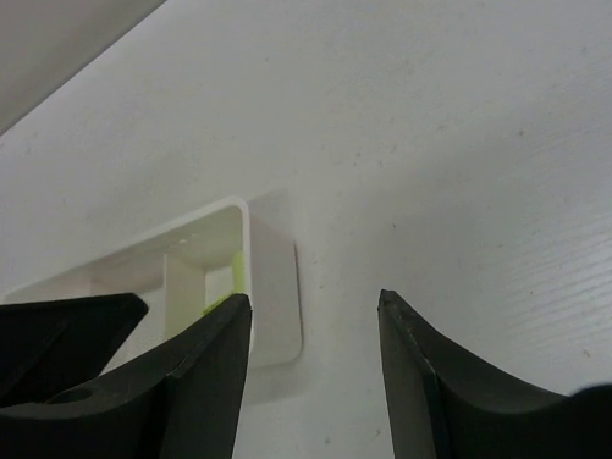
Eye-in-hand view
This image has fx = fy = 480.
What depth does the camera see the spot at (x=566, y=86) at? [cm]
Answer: Depth: 25.3 centimetres.
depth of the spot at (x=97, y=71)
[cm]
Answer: It's roughly 56.6 centimetres from the lens.
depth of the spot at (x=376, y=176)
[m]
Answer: Maybe 0.305 metres.
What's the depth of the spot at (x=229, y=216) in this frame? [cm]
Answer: I'd estimate 29.3 centimetres.
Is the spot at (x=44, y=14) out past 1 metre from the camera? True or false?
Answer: False
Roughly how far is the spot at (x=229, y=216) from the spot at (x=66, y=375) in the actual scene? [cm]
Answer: I get 12.6 centimetres.
